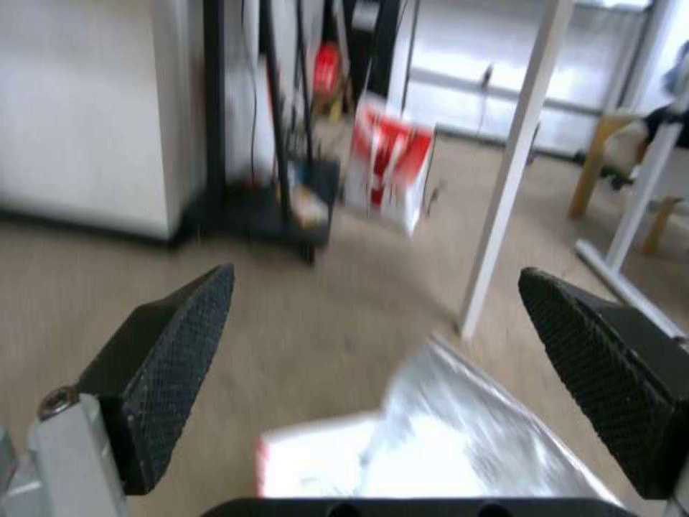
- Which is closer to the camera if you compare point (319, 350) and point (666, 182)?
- Point (319, 350) is nearer the lens.
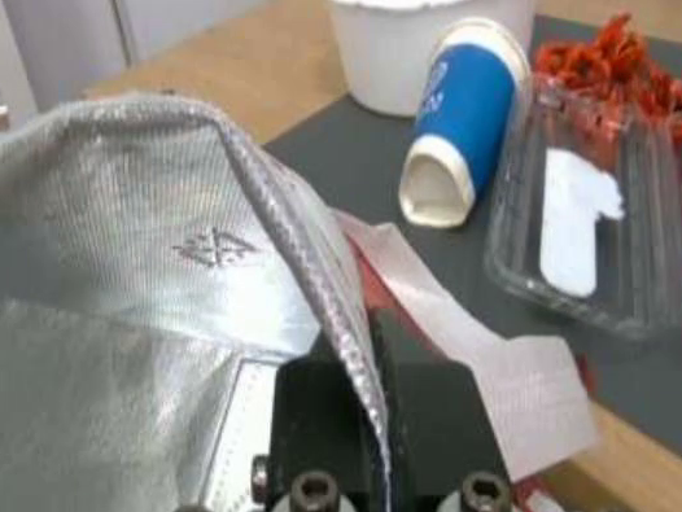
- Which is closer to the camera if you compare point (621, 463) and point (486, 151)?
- Point (621, 463) is nearer the lens.
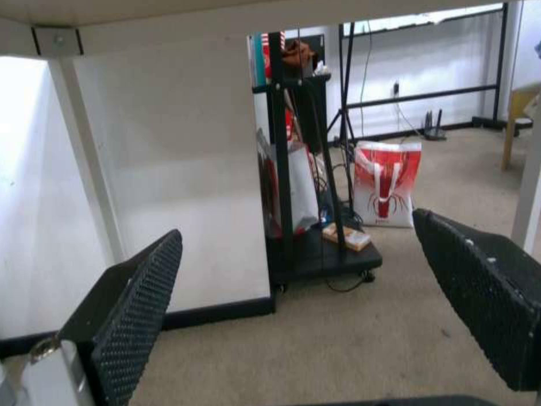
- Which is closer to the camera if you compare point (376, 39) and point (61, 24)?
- Point (61, 24) is nearer the lens.
